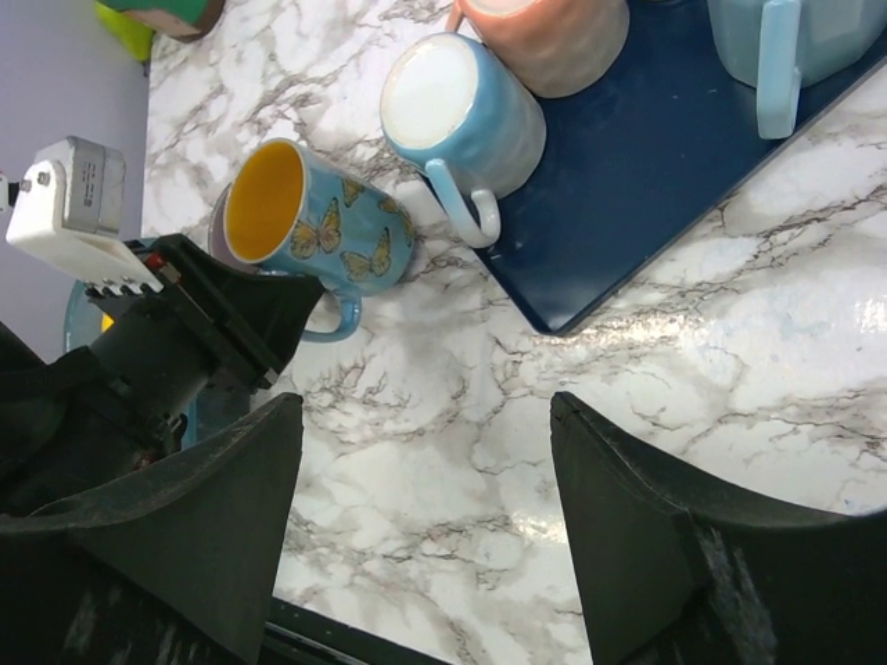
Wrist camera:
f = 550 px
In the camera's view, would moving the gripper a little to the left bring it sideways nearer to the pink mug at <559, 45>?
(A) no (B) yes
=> (A) no
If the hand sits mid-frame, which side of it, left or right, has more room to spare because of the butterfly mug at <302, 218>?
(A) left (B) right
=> (B) right
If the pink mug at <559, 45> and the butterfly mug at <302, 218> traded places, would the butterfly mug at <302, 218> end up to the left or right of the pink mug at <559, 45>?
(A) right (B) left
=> (A) right
